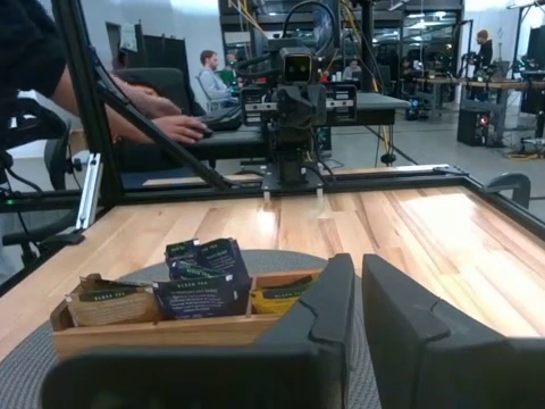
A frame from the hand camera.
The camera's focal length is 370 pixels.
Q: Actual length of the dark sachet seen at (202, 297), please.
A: 0.066 m
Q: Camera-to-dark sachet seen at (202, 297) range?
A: 0.315 m
